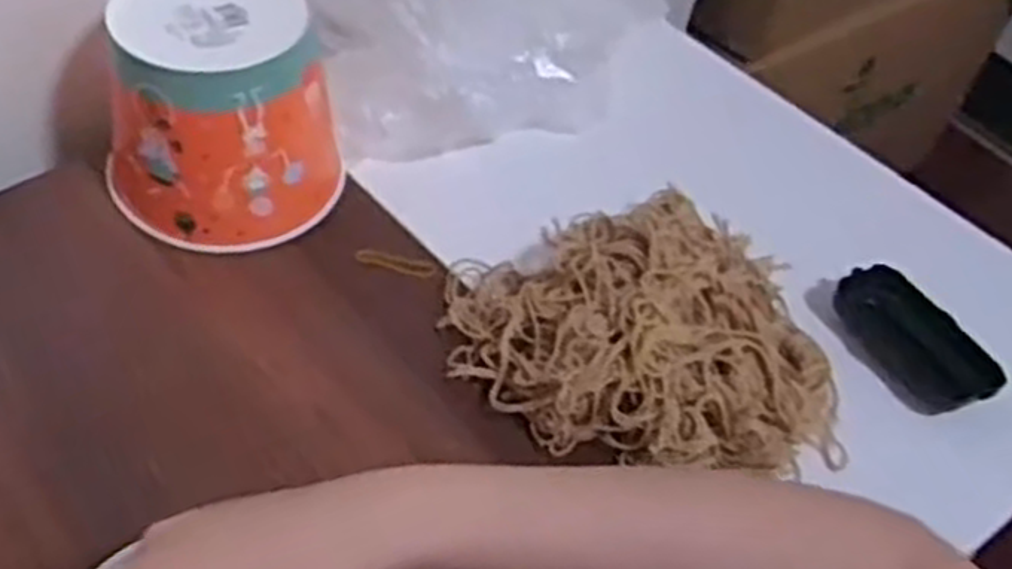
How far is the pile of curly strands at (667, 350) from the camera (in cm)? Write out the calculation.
Opposite edges: (446, 360), (830, 362)
Actual size: about 22.7 cm
Apparent size = sqrt((830 - 446)^2 + (362 - 360)^2) = 384 px
Focal length: about 1100 px
Distance from the camera = focal length * actual size / apparent size = 1100 * 22.7 / 384 = 65.0 cm
